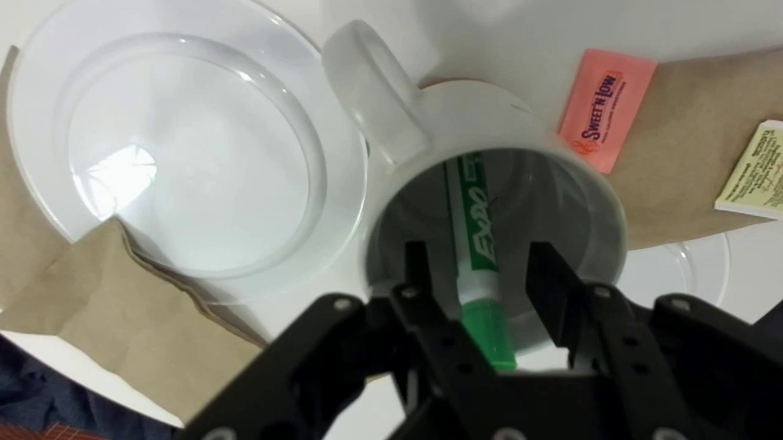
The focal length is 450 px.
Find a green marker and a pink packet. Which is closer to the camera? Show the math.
Green marker: pixel (479, 244), depth ~ 18.0 cm
Pink packet: pixel (605, 110), depth ~ 23.7 cm
Depths: 18.0 < 23.7
Closer to the camera: green marker
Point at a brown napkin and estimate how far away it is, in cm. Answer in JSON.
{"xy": [684, 183], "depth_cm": 26.0}
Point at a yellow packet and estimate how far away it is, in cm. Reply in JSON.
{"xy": [755, 172], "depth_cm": 25.6}
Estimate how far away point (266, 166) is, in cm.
24.1
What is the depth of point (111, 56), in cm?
21.5
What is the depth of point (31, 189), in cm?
24.6
